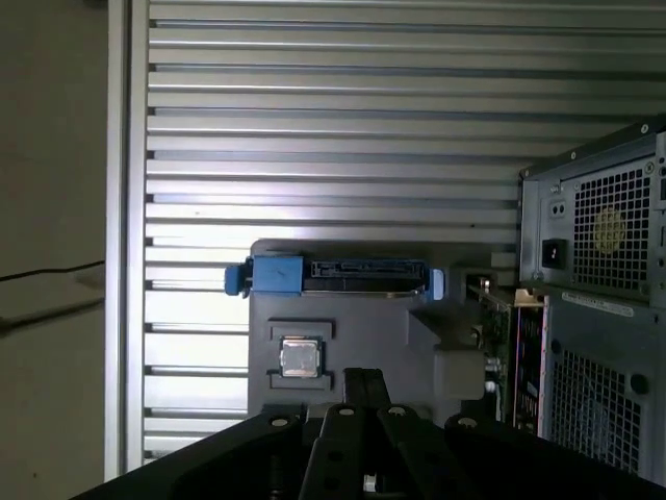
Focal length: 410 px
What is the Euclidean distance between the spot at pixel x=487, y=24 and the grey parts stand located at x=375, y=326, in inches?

11.5 inches

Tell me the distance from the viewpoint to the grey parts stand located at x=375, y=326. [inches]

14.5 inches

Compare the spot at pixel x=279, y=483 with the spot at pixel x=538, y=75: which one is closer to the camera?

the spot at pixel x=279, y=483

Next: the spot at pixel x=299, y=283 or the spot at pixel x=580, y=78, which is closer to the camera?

the spot at pixel x=299, y=283

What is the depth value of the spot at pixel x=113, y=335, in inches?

14.7 inches

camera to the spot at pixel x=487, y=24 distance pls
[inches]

14.6 inches

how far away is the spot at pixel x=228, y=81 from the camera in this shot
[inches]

14.6 inches

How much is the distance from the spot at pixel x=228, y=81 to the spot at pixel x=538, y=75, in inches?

11.1 inches

